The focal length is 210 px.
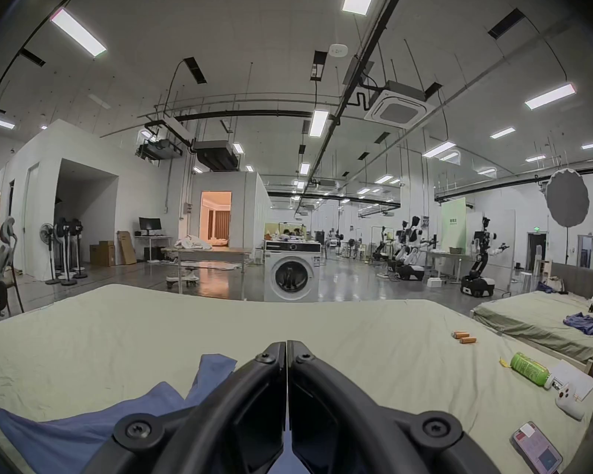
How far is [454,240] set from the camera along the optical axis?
14.221 feet

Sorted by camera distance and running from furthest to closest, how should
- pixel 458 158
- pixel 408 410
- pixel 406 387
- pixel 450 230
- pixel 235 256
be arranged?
pixel 458 158 > pixel 450 230 > pixel 235 256 > pixel 406 387 > pixel 408 410

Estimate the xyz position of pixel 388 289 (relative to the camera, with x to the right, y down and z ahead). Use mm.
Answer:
(1782, 975, 3709)

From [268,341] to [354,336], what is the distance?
0.973 feet

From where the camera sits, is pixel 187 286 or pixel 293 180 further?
pixel 293 180

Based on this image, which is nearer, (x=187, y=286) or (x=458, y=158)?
(x=187, y=286)

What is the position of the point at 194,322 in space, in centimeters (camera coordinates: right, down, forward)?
(-37.7, 31.3, 67.5)

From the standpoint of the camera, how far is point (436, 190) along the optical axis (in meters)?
9.145

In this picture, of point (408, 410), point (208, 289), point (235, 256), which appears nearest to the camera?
point (408, 410)

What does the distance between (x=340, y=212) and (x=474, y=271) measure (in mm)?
5797

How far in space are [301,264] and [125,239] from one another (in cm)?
489.9

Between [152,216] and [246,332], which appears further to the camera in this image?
[152,216]

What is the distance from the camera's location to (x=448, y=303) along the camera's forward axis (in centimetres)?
268.6

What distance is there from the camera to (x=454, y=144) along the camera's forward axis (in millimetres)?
3866

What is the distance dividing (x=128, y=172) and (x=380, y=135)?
8778 millimetres

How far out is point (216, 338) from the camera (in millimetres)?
581

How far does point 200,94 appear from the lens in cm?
514.2

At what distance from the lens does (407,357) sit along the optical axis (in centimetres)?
49.2

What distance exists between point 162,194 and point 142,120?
3225 mm

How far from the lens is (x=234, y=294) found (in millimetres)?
2910

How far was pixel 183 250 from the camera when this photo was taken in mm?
1988

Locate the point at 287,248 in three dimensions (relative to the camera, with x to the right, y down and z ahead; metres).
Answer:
(-0.089, 0.119, 2.151)

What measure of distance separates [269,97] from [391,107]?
4025 millimetres
